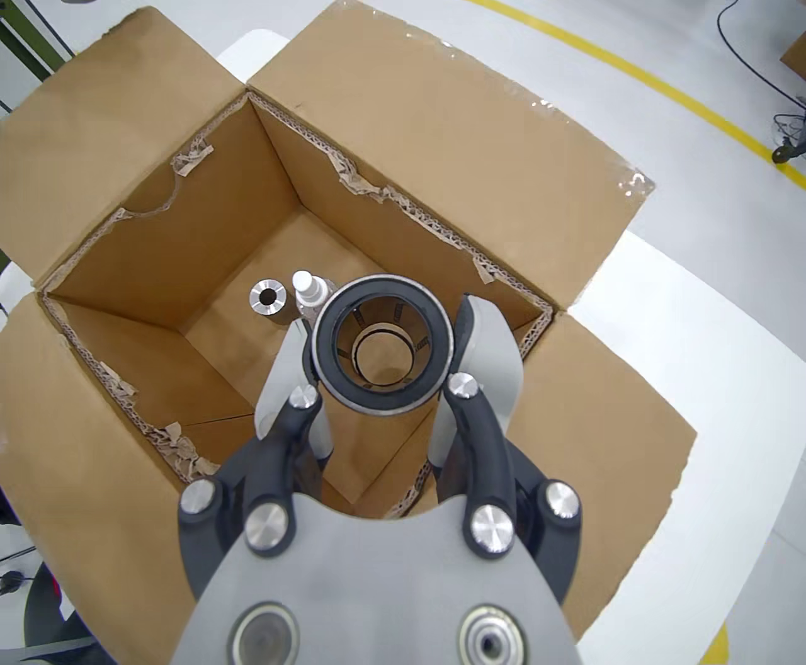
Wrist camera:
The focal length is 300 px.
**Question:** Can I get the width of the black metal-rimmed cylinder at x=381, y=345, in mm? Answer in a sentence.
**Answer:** Measured across, the black metal-rimmed cylinder at x=381, y=345 comes to 48mm.

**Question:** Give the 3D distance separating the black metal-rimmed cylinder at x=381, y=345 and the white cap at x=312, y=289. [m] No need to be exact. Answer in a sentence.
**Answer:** The distance separating the black metal-rimmed cylinder at x=381, y=345 and the white cap at x=312, y=289 is roughly 0.14m.

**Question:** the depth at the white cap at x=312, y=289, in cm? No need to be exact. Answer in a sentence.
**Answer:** The white cap at x=312, y=289 has a depth from the camera of 22cm.

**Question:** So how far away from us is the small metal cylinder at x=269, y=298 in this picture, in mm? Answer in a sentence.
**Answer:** The depth of the small metal cylinder at x=269, y=298 is 317mm.

